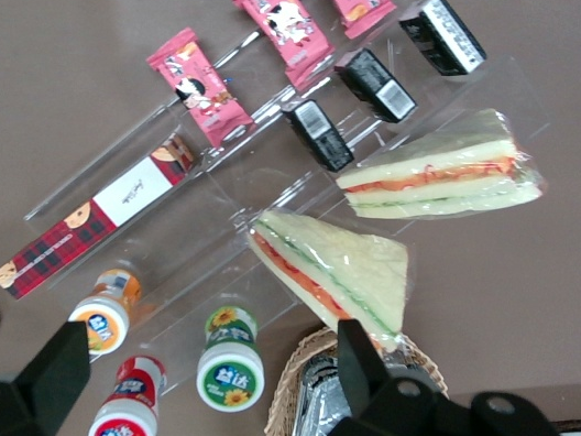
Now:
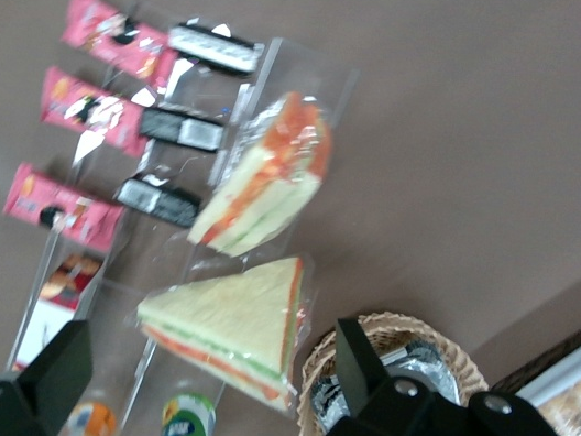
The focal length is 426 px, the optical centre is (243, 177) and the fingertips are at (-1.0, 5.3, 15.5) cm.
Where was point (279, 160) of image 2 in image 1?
[515, 162]
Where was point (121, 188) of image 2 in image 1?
[301, 104]
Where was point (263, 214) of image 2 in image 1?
[447, 196]
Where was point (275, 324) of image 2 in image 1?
[397, 290]
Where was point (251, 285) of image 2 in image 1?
[372, 248]
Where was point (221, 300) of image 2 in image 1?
[346, 246]
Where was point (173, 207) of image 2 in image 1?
[333, 146]
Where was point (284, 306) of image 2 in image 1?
[403, 280]
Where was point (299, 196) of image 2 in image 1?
[506, 199]
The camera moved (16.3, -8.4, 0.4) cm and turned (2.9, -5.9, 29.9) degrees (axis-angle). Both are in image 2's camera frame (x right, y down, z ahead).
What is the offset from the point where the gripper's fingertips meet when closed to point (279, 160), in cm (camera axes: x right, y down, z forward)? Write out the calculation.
In image 1: (515, 162)
Lens distortion: small
Without the rotation = (515, 162) rotated by (-2.9, 5.9, -29.9) degrees = (534, 29)
Disparity in x = 534 - 279 = 255 px
Pixels from centre = 534 - 243 = 291 px
Depth = (focal length × move right - pixels from centre × move ahead) / disparity = (426 × 16.3 - 291 × 0.4) / 255 = (6943.8 - 116.4) / 255 = 6827.4 / 255 = 26.8 cm
Right of the camera = (x - centre x) × depth / focal length = (279 - 243) × 26.8 / 426 = 2.3 cm
Down from the camera = (y - centre y) × depth / focal length = (160 - 177) × 26.8 / 426 = -1.1 cm
Offset = (right, down, depth) - fingertips = (2.3, -1.1, 26.8) - (-1.0, 5.3, 15.5) = (3.3, -6.4, 11.3) cm
Between the fingers? no
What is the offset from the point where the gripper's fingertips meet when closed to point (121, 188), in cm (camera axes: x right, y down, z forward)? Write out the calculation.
In image 1: (301, 104)
Lens distortion: small
Without the rotation = (301, 104) rotated by (-2.9, 5.9, -29.9) degrees = (304, 94)
Disparity in x = 304 - 121 = 183 px
Pixels from centre = 304 - 243 = 61 px
Depth = (focal length × move right - pixels from centre × move ahead) / disparity = (426 × 16.3 - 61 × 0.4) / 183 = (6943.8 - 24.4) / 183 = 6919.4 / 183 = 37.8 cm
Right of the camera = (x - centre x) × depth / focal length = (121 - 243) × 37.8 / 426 = -10.8 cm
Down from the camera = (y - centre y) × depth / focal length = (188 - 177) × 37.8 / 426 = 1.0 cm
Offset = (right, down, depth) - fingertips = (-10.8, 1.0, 37.8) - (-1.0, 5.3, 15.5) = (-9.8, -4.3, 22.3) cm
Between the fingers? no
